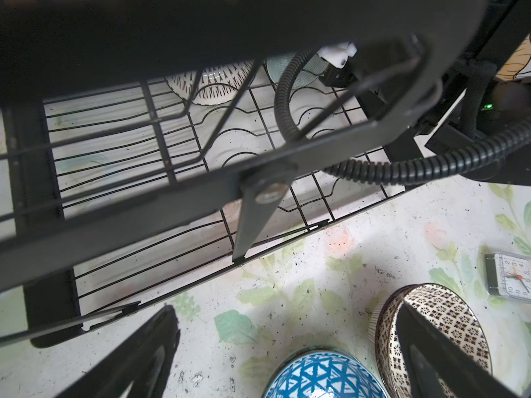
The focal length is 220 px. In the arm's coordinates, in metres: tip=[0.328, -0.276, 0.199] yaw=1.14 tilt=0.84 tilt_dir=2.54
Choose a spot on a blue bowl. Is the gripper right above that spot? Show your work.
Blue bowl: at (321, 373)
Going straight down, the gripper lands at: (256, 296)
Error right in the image: about 0.052 m
Error up in the image: about -0.054 m
Image right, in the arm's axes = (cos(yaw), sin(yaw)) = (cos(1.14), sin(1.14)) = (0.418, 0.909)
Image up, in the arm's axes = (-sin(yaw), cos(yaw)) = (-0.909, 0.418)
Move = error right * image right + error up * image up = 0.052 * (0.418, 0.909) + (-0.054) * (-0.909, 0.418) = (0.071, 0.025) m
New position = tip + move = (0.328, -0.276) + (0.071, 0.025) = (0.399, -0.251) m
Distance to move = sqrt(0.071^2 + 0.025^2) = 0.075 m
Lined up (within 0.02 m)? 0.075 >= 0.02, so no
